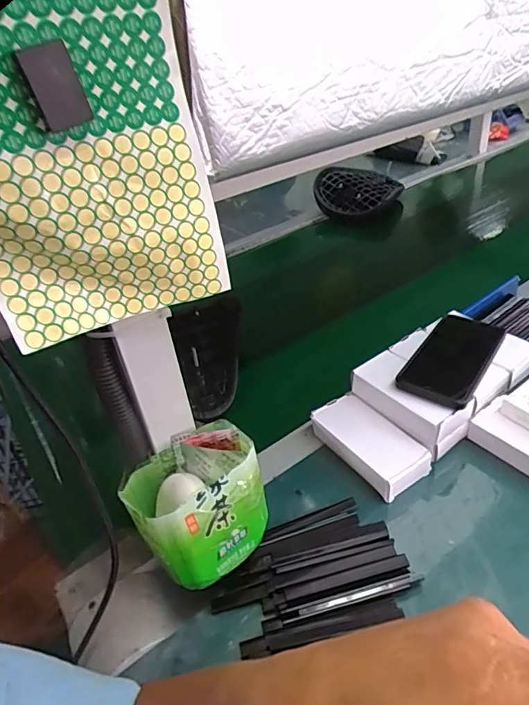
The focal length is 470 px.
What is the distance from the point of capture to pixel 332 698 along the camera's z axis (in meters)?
0.153

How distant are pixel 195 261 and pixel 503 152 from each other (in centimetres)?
180.3

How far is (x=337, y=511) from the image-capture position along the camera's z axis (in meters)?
0.486

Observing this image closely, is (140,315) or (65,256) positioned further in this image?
(140,315)

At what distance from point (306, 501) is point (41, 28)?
17.59 inches

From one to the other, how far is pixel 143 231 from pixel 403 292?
1205mm

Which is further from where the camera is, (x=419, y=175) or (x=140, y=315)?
(x=419, y=175)

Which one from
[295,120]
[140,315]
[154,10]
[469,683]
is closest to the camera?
[469,683]

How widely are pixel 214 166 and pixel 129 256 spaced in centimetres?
9.8

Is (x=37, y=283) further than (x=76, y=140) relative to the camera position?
Yes

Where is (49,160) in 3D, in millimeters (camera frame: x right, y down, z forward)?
(-120, -107, 261)

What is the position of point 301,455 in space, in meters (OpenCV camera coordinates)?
(0.043, 0.121, 0.561)

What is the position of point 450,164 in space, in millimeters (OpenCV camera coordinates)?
(620, -627, 1560)

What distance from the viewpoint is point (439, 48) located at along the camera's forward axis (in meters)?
0.502

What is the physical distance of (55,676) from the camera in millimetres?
267

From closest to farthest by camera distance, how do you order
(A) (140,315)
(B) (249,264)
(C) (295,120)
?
(A) (140,315)
(C) (295,120)
(B) (249,264)

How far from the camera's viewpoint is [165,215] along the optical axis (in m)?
0.304

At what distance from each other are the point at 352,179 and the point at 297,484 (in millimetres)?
959

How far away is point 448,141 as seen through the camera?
1.848 m

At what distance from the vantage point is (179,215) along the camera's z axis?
307mm

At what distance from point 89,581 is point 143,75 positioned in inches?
17.14

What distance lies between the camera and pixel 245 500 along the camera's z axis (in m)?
0.397

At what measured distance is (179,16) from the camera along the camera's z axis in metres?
0.282
